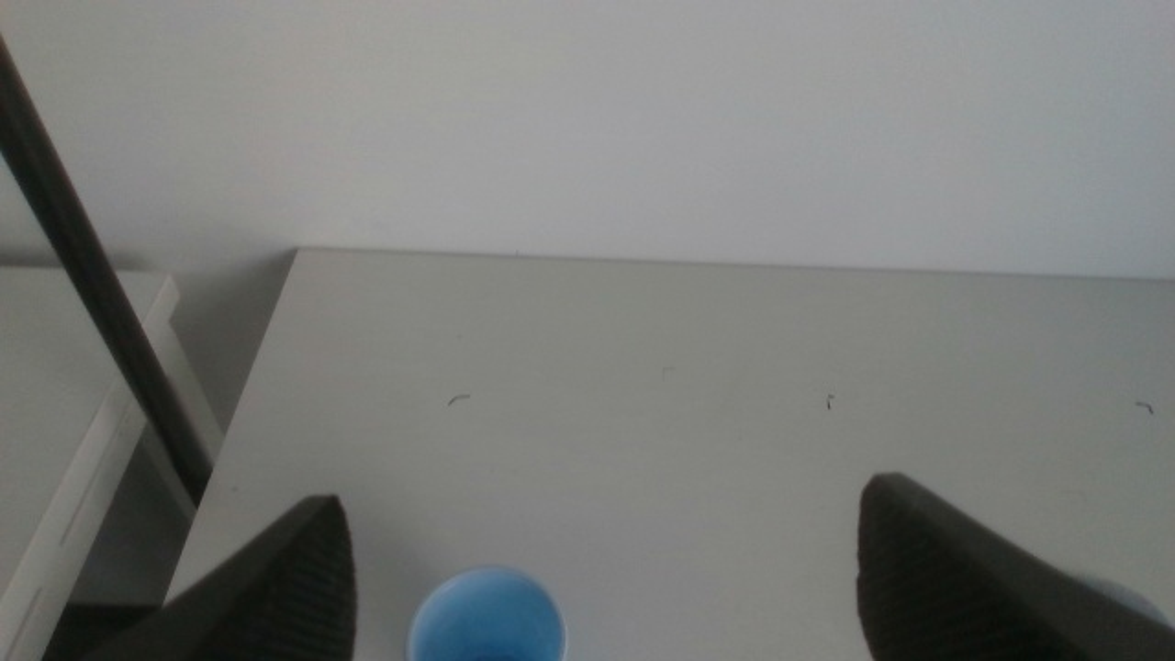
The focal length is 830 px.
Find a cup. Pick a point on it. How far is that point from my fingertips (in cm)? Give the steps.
Where the fingertips would meet: pixel (614, 547), depth ~ 11.9 cm
Cup: pixel (485, 621), depth ~ 40.7 cm
Ahead = object depth - fingertip depth = 40.7 - 11.9 = 28.8 cm
Right of the fingertips ~ -5.3 cm
Down from the fingertips ~ 11.1 cm
Total distance = sqrt(ahead**2 + right**2 + down**2) = sqrt(28.8**2 + (-5.3)**2 + 11.1**2) = 31.3 cm
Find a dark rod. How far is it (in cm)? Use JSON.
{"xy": [101, 292], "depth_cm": 42.2}
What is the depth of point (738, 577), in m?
0.483
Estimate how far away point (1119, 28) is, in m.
0.525
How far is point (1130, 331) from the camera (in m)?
0.646
